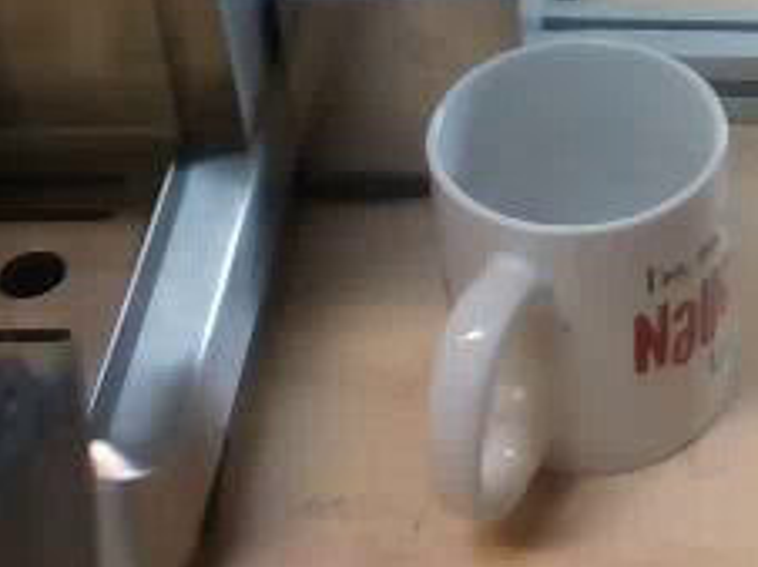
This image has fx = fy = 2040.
The mug near (575,149) — how long is it? In inches, please. A rough figure will do. Answer: 5
Would a 3.8 inches slot accommodate the mug near (575,149) widthwise? Answer: Yes
